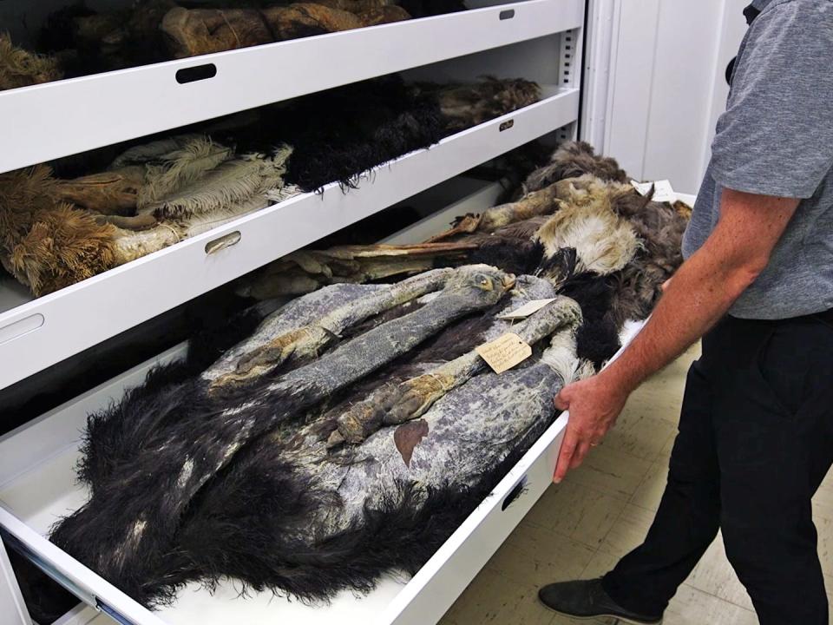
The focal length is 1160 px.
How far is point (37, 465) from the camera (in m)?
1.820
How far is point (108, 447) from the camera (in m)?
1.838
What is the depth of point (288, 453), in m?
1.794
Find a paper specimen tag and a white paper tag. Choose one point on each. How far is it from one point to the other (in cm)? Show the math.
Paper specimen tag: pixel (505, 352), depth ≈ 195.9 cm
White paper tag: pixel (526, 309), depth ≈ 210.1 cm
Difference across the image ≈ 8.8 cm
Depth difference = 210.1 - 195.9 = 14.2 cm
Straight-line distance = √(difference across the image² + depth difference²) = √(8.8² + 14.2²) = 16.7 cm
